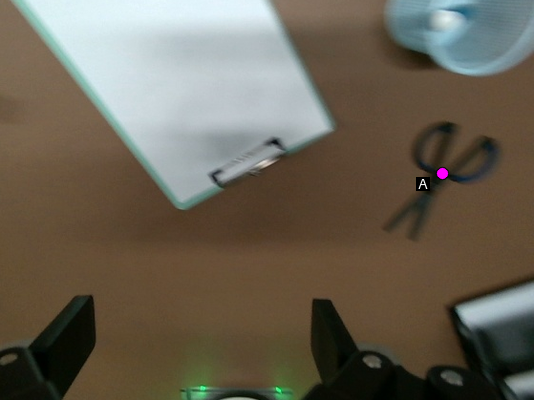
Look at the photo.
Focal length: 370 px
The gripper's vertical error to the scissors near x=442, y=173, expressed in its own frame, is 1.0 in up.
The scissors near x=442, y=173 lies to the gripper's right.
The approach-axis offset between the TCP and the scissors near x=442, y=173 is 11.5 in.
